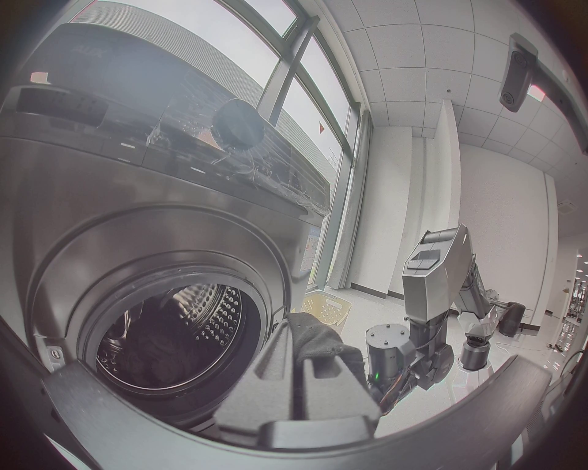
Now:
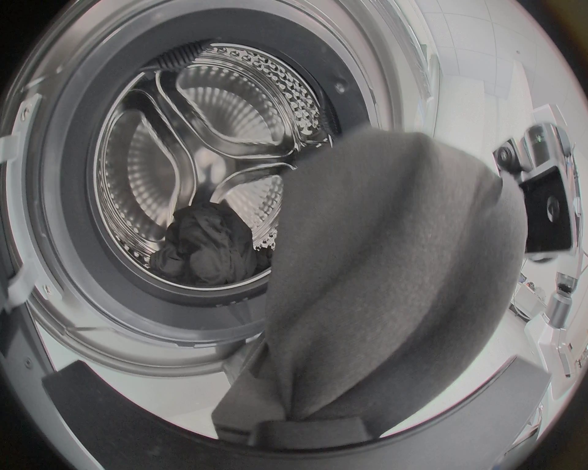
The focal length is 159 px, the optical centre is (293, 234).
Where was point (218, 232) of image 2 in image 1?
[167, 346]
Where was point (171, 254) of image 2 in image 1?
[135, 358]
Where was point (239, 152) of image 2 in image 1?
hidden
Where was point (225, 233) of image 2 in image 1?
[172, 344]
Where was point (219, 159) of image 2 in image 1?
hidden
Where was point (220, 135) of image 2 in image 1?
hidden
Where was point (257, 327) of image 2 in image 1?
[204, 408]
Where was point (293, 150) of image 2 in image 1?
hidden
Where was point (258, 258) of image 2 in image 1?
[199, 351]
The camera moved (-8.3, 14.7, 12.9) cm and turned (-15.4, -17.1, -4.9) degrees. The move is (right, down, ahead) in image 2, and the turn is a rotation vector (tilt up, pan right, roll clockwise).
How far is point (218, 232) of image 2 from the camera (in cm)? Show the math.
In image 1: (167, 346)
Lens distortion: too large to triangulate
Depth: about 25.4 cm
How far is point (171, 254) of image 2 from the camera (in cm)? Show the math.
In image 1: (135, 358)
Lens distortion: too large to triangulate
Depth: about 25.2 cm
